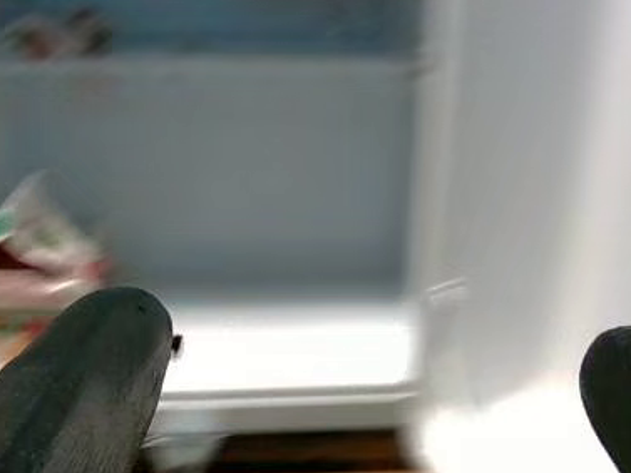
Q1. Of the spot at x=429, y=462 and the spot at x=29, y=52, which one is farther from the camera?
A1. Ranking the spot at x=29, y=52 and the spot at x=429, y=462 by depth, the farther comes out as the spot at x=29, y=52.

Q2. So which is further, the spot at x=620, y=193 or the spot at x=5, y=328?
A2. When the spot at x=620, y=193 and the spot at x=5, y=328 are compared by camera distance, the farther is the spot at x=5, y=328.

Q3. depth of the spot at x=56, y=291
A3. The distance between the lens and the spot at x=56, y=291 is 416 mm.

Q4. what's the real distance the spot at x=56, y=291 to the spot at x=620, y=193
A4. Measured point to point, the spot at x=56, y=291 and the spot at x=620, y=193 are 322 mm apart.

